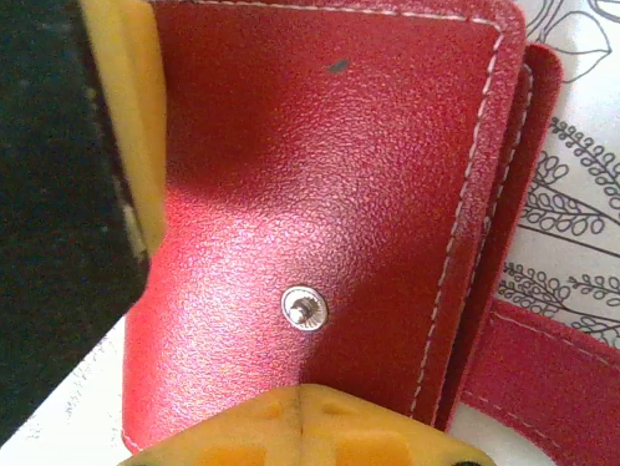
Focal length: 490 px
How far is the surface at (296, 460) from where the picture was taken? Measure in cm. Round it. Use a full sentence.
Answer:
The surface at (296, 460) lies at roughly 7 cm from the camera.
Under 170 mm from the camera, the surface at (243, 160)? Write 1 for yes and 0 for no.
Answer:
1
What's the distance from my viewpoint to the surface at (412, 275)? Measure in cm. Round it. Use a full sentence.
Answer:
The camera is separated from the surface at (412, 275) by 8 cm.
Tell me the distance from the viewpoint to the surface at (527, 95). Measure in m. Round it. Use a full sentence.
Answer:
Seen from the camera, the surface at (527, 95) lies at a depth of 0.07 m.
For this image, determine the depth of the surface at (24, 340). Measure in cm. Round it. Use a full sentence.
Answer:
Looking through the camera, the surface at (24, 340) is about 5 cm away.
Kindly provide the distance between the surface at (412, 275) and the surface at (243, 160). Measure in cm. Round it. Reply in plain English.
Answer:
Straight-line distance, the surface at (412, 275) to the surface at (243, 160): 3 cm.
